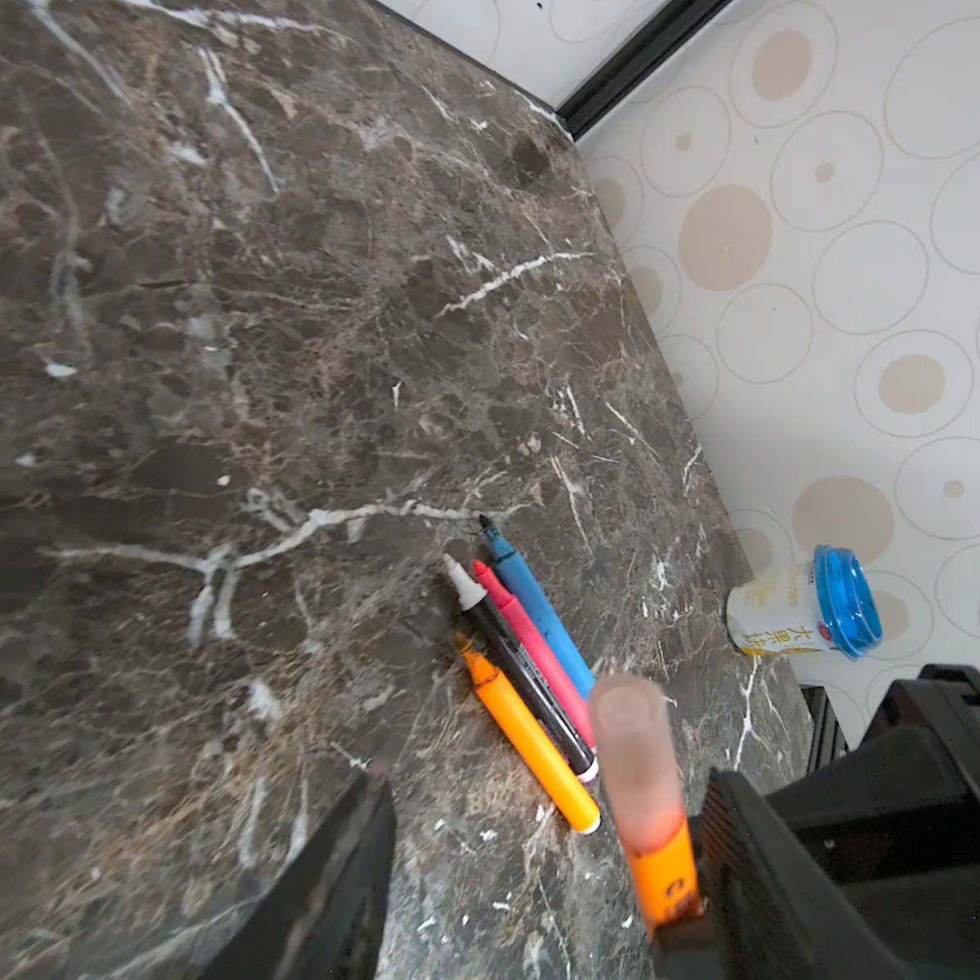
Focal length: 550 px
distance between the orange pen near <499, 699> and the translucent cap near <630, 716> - 0.17 m
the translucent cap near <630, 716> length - 0.04 m
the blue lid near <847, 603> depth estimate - 0.46 m
